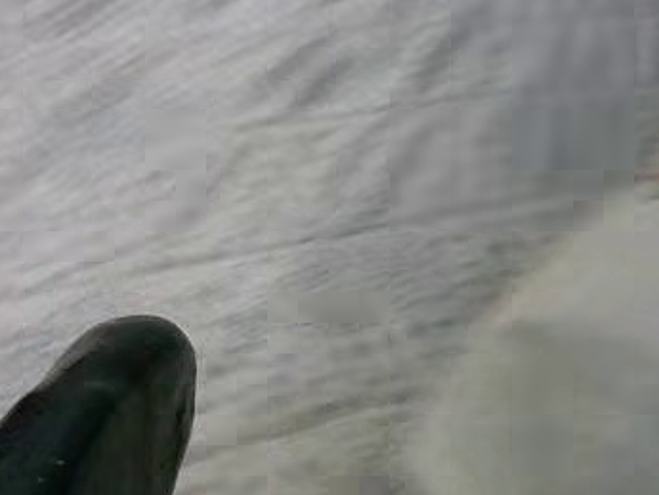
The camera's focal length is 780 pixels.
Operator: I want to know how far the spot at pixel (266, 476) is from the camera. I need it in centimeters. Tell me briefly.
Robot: Seen from the camera, the spot at pixel (266, 476) lies at a depth of 27.4 cm.
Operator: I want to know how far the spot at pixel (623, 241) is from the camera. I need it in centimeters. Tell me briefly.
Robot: Seen from the camera, the spot at pixel (623, 241) lies at a depth of 24.9 cm.
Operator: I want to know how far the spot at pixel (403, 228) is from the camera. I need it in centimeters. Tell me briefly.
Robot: Seen from the camera, the spot at pixel (403, 228) lies at a depth of 38.6 cm.
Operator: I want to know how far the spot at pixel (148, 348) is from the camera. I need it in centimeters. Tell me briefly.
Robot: Seen from the camera, the spot at pixel (148, 348) lies at a depth of 9.0 cm.
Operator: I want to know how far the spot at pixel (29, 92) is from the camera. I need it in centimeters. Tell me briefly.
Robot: Seen from the camera, the spot at pixel (29, 92) lies at a depth of 44.1 cm.
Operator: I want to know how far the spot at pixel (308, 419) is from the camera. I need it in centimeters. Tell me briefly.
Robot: Seen from the camera, the spot at pixel (308, 419) lies at a depth of 29.5 cm.
